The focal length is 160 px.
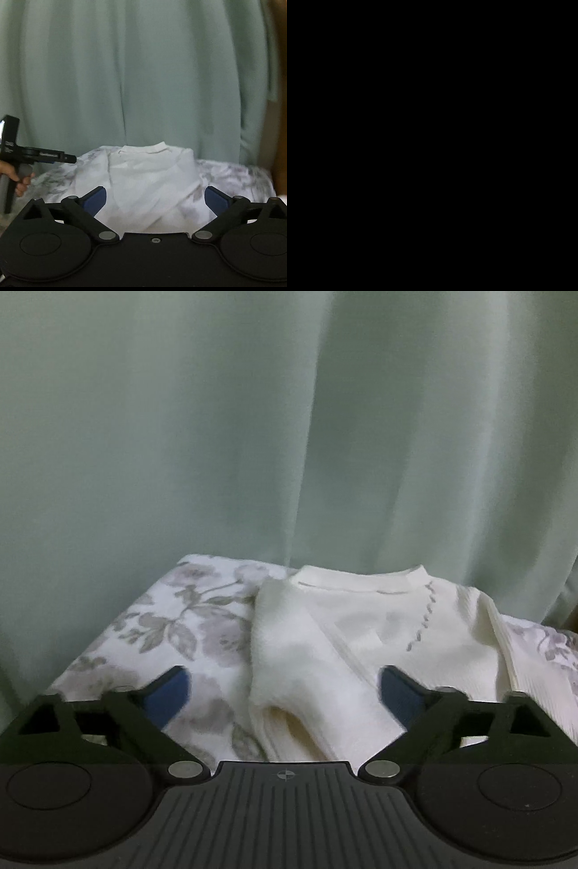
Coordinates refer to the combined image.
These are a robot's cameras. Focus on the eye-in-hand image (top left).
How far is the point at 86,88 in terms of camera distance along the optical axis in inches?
21.52

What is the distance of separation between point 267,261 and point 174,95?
1.465ft

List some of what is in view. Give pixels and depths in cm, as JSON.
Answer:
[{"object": "garment", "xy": [152, 177], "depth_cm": 42.2}]

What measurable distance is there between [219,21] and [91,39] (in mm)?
400

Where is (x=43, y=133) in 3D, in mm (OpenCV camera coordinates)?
(-383, -43, 542)

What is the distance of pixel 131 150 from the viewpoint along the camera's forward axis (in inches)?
22.37

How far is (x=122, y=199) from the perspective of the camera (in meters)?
0.36

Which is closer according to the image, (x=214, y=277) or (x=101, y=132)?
(x=214, y=277)

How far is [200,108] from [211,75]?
93mm

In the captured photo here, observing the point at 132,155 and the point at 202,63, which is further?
the point at 132,155

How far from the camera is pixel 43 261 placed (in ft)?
0.12

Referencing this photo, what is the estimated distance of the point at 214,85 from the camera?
36.6 centimetres

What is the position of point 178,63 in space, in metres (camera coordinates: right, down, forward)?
(0.090, -0.218, 0.403)

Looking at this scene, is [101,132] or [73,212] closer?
[73,212]

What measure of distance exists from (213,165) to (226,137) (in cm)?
8.7

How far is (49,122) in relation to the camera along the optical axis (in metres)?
0.54

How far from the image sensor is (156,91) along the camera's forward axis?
46.5 cm

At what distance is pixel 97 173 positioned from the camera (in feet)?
1.52
